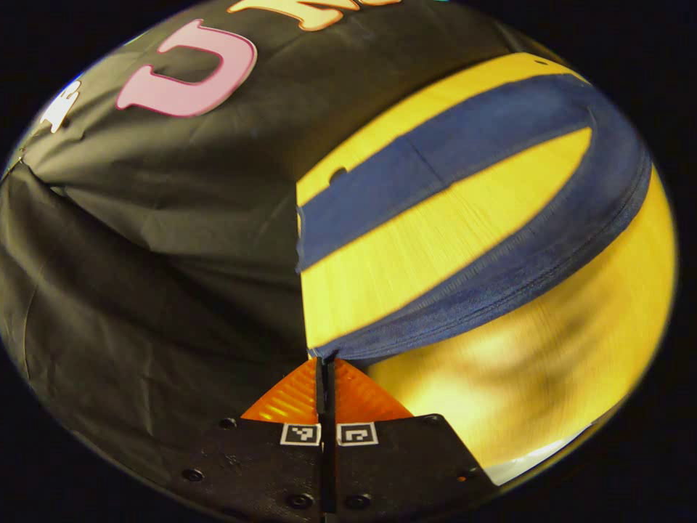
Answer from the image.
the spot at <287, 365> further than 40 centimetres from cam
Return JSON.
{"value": true}
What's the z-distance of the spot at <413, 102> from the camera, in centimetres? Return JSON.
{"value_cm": 44.3}
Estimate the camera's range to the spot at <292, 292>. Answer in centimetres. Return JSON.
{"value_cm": 81.4}
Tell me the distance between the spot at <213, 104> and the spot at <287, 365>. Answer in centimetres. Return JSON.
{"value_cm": 82.0}
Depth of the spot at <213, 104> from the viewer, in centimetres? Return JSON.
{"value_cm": 33.5}
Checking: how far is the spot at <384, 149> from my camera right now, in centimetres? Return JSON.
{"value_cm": 42.4}
